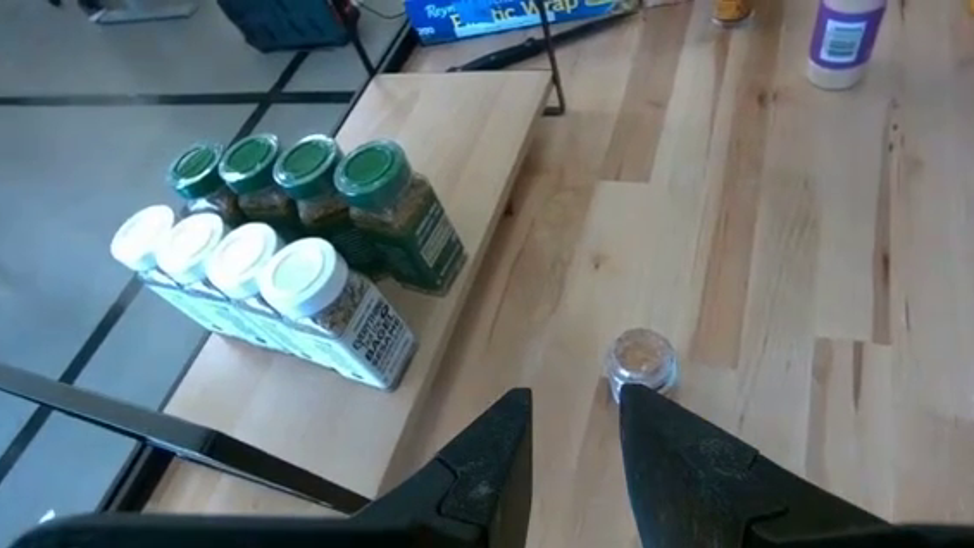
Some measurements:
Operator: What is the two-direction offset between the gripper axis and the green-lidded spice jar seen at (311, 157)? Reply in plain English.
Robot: The in-plane displacement from the gripper axis to the green-lidded spice jar seen at (311, 157) amounts to 5.5 inches left and 1.1 inches up.
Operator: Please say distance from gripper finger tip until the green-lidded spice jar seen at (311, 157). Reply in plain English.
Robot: From the fingertips, the distance to the green-lidded spice jar seen at (311, 157) comes to 11.6 inches.
